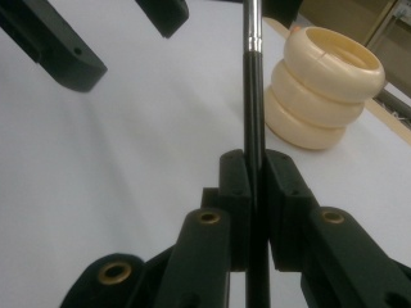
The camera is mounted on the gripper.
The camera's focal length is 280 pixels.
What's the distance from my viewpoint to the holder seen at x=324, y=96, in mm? 250 millimetres
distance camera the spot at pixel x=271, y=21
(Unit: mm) 586 millimetres
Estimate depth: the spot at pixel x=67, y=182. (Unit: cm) 20.5 centimetres
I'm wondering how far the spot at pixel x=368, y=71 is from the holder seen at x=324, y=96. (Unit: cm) 4.1 centimetres
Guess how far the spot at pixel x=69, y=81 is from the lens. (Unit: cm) 11.8 centimetres
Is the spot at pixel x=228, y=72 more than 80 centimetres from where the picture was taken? no
